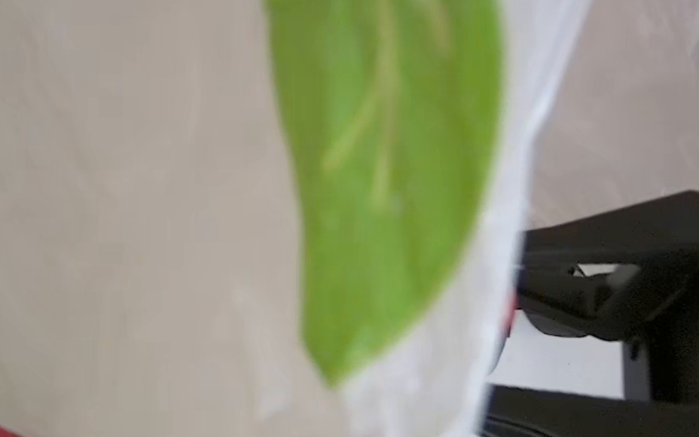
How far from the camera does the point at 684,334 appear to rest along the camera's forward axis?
165mm

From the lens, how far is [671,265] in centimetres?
16.0

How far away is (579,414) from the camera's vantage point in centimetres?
13.3

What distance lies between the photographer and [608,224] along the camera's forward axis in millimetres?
164

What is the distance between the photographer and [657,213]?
0.528 ft

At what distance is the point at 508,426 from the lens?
14.2cm

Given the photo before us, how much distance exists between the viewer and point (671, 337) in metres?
0.172
